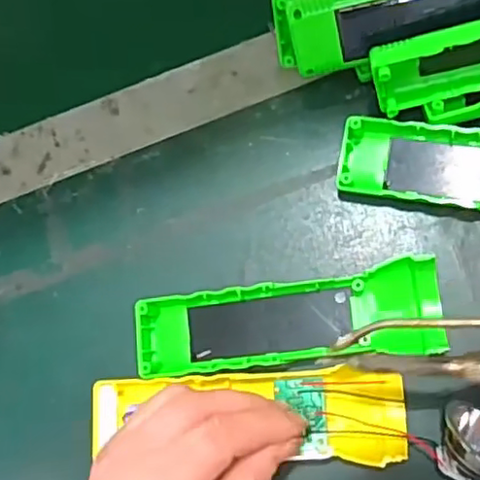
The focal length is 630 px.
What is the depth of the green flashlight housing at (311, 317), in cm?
33.9
